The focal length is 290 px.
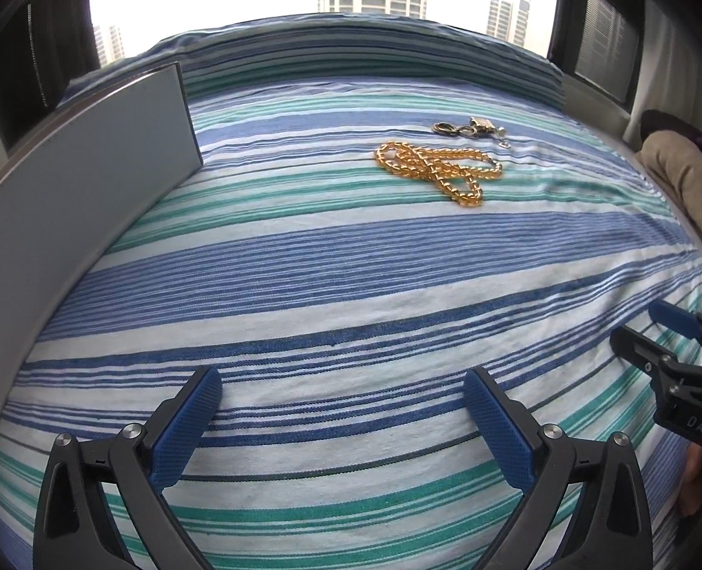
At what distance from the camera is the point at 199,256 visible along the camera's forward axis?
5.75 inches

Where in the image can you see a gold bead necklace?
(437, 168)

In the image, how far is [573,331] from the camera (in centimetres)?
12.2

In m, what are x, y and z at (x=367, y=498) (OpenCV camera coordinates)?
(0.007, 0.076, 0.081)

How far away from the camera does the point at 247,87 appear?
36.6cm

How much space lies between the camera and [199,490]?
77 mm

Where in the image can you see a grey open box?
(90,191)

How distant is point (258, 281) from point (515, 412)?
0.409 ft

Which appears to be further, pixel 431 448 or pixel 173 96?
pixel 173 96

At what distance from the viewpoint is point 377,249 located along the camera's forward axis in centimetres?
15.2

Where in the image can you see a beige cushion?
[678, 177]

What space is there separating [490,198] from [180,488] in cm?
24.9

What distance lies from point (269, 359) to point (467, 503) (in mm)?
100

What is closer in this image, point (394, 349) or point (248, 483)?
point (248, 483)

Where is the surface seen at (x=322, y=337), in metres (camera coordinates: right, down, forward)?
(-0.012, 0.022, 0.120)

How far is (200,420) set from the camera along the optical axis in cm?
8.2

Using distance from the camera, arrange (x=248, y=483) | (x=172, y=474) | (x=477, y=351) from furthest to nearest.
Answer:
1. (x=477, y=351)
2. (x=248, y=483)
3. (x=172, y=474)

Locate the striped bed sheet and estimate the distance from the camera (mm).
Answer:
(344, 270), 143 mm

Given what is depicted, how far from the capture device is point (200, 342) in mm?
115

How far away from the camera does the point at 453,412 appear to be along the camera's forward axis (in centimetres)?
10.1

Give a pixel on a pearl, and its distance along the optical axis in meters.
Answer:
[501, 133], 0.275 meters

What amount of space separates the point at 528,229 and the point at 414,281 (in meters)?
0.104
